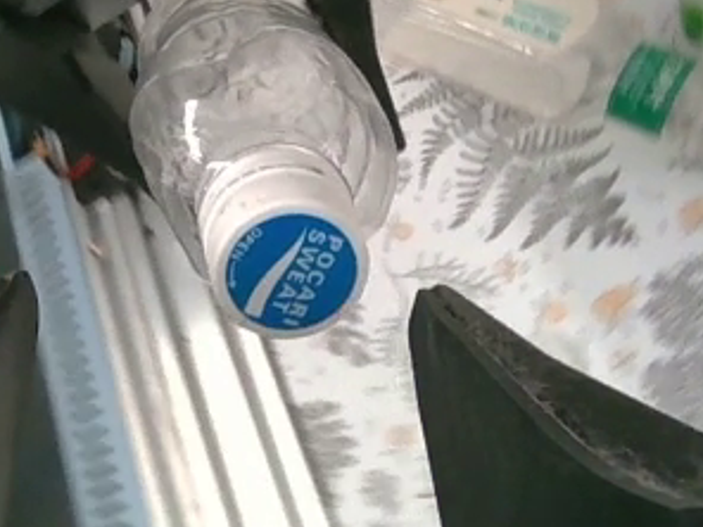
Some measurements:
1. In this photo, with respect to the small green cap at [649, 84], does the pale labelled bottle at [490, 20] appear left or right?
Left
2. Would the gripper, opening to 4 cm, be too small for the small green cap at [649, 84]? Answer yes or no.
No
